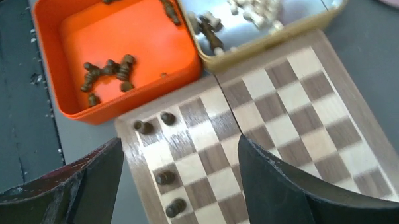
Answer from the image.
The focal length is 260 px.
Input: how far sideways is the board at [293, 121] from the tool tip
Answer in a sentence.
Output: Measured left/right from the fingertips, the board at [293, 121] sits 12.8 centimeters right.
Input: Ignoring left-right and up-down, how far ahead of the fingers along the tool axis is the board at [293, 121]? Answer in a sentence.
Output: Counting only the direction the gripper points, the board at [293, 121] is ahead of the jaw tips by 10.3 centimeters.
